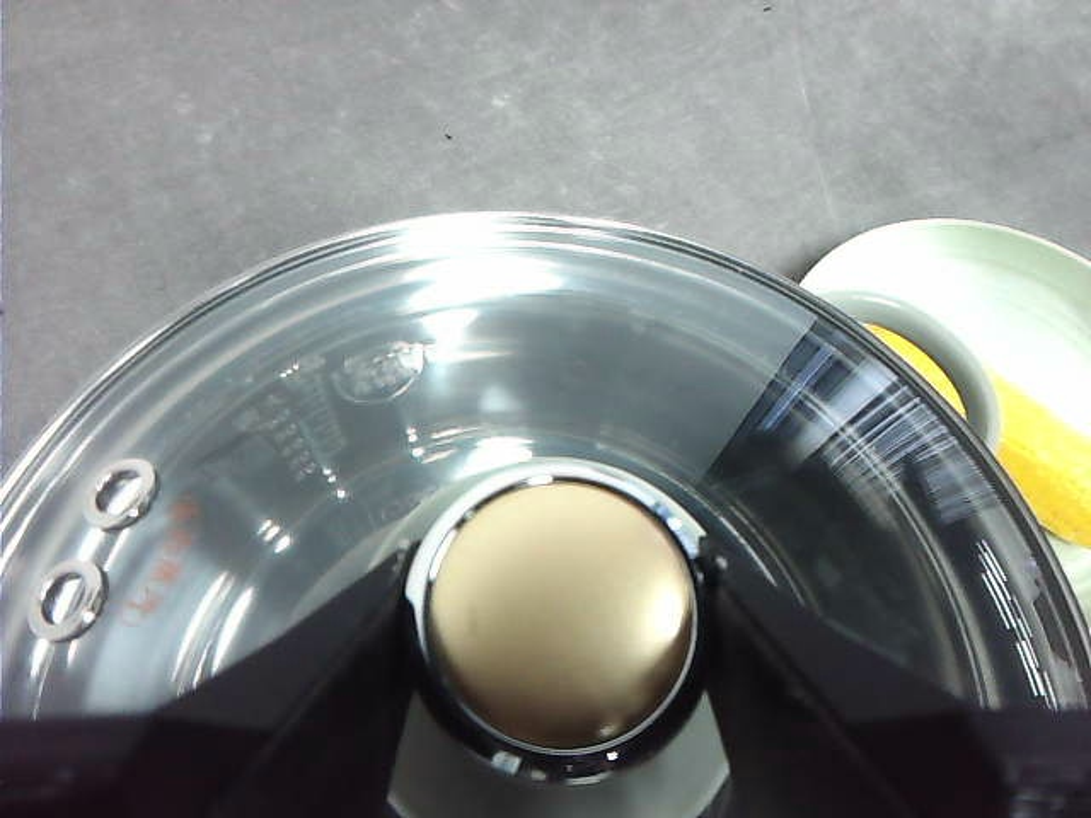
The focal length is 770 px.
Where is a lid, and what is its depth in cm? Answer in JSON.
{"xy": [282, 438], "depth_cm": 20.0}
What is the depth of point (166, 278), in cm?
36.7
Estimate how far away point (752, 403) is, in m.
0.205
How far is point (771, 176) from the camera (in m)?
0.419
